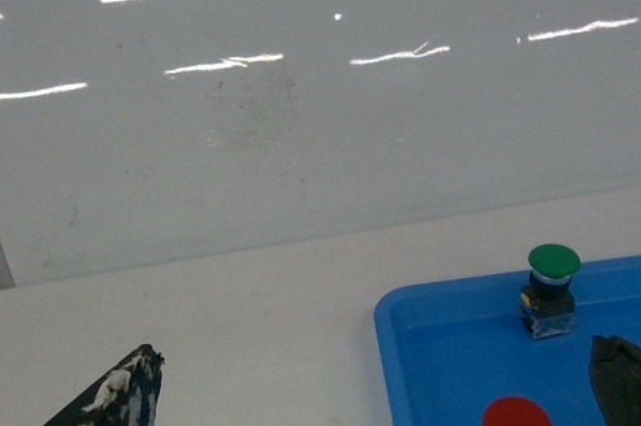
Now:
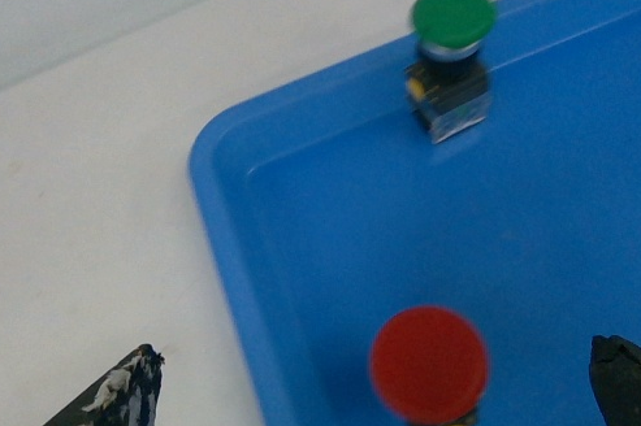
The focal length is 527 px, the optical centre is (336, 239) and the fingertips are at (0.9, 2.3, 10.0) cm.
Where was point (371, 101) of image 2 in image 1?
[495, 305]
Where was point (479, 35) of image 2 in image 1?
[569, 272]
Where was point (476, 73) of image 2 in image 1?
[566, 297]
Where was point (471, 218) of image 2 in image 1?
[553, 388]
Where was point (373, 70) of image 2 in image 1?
[499, 286]
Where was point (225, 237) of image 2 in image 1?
[392, 355]
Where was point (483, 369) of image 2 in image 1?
out of view
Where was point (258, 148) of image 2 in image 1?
[417, 315]
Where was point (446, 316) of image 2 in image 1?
[528, 402]
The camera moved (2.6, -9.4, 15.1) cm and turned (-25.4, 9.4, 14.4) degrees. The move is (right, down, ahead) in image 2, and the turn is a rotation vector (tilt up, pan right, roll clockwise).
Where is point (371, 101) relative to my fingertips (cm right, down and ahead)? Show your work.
In image 1: (495, 305)
Lens distortion: small
Corrected for the turn = (495, 305) rotated by (25.4, -9.4, -14.4) degrees = (392, 36)
Shift in y = 36 - 101 = -65 px
Pixels from centre = 36 - 239 = -203 px
Depth = (focal length * move down - pixels from centre * move ahead) / shift = (527 * (-9.4) - (-203) * 15.1) / (-65) = (-4953.8 - (-3065.3)) / (-65) = -1888.5 / (-65) = 29.1 cm
Right of the camera = (x - centre x) * depth / focal length = (371 - 336) * 29.1 / 527 = 1.9 cm
Down from the camera = (y - centre y) * depth / focal length = (101 - 239) * 29.1 / 527 = -7.6 cm
From the fingertips = (right, down, depth) - fingertips = (1.9, -7.6, 29.1) - (0.9, 2.3, 10.0) = (1.0, -9.9, 19.1) cm
Would closing now pinch that exact spot? no
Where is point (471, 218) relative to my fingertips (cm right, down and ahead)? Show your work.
In image 1: (553, 388)
Lens distortion: small
Corrected for the turn = (553, 388) rotated by (25.4, -9.4, -14.4) degrees = (456, 105)
Shift in y = 105 - 218 = -113 px
Pixels from centre = 105 - 239 = -134 px
Depth = (focal length * move down - pixels from centre * move ahead) / shift = (527 * (-9.4) - (-134) * 15.1) / (-113) = (-4953.8 - (-2023.4)) / (-113) = -2930.4 / (-113) = 25.9 cm
Right of the camera = (x - centre x) * depth / focal length = (471 - 336) * 25.9 / 527 = 6.6 cm
Down from the camera = (y - centre y) * depth / focal length = (218 - 239) * 25.9 / 527 = -1.0 cm
From the fingertips = (right, down, depth) - fingertips = (6.6, -1.0, 25.9) - (0.9, 2.3, 10.0) = (5.7, -3.3, 15.9) cm
Would closing now pinch that exact spot? no
